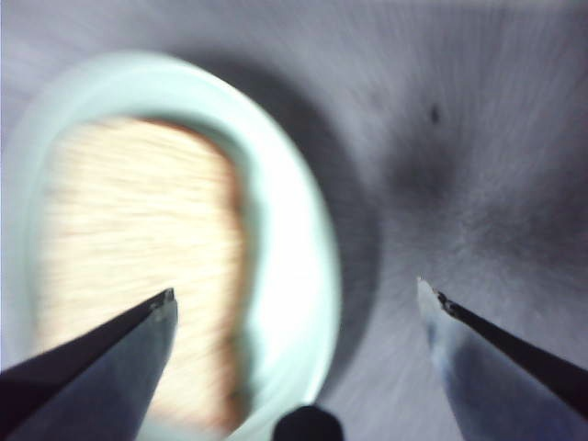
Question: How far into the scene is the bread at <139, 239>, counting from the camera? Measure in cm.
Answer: 21 centimeters

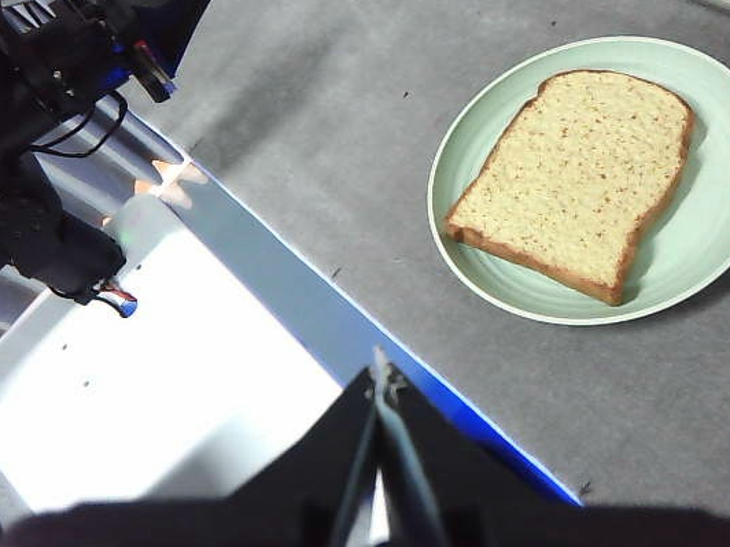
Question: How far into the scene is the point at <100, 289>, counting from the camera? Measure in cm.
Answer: 51 centimeters

